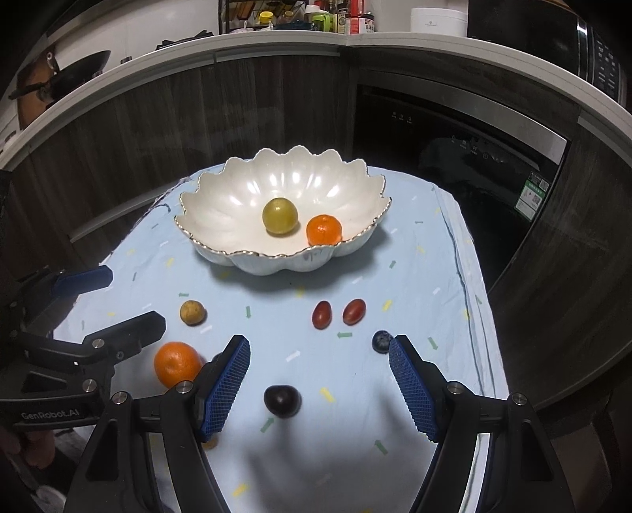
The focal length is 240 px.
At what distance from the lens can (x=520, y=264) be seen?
13.93 inches

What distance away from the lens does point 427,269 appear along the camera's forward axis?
288mm

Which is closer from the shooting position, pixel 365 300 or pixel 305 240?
pixel 365 300

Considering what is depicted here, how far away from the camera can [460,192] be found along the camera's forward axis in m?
0.44

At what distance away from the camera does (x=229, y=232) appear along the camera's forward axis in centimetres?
32.9

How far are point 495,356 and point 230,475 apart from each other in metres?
0.28

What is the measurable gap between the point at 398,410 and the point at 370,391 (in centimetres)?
3.1

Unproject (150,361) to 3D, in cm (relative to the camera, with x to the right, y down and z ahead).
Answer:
(-17.6, 9.1, 20.0)

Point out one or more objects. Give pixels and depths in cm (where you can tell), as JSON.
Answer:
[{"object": "dark oven", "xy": [454, 157], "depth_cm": 41.8}, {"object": "counter", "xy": [276, 43]}, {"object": "worktop", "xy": [355, 374], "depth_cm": 20.4}]

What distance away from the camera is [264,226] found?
0.34 meters

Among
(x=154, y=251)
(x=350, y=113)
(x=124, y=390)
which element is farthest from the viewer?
(x=350, y=113)

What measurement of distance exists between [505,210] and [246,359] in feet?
1.60

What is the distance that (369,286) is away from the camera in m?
0.27

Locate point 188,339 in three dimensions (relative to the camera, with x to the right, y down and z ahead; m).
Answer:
(-0.136, 0.068, 0.224)

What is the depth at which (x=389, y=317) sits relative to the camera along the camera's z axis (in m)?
0.24

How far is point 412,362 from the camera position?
0.09 m

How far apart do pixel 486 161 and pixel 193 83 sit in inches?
26.66

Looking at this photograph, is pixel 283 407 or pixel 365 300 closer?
pixel 283 407
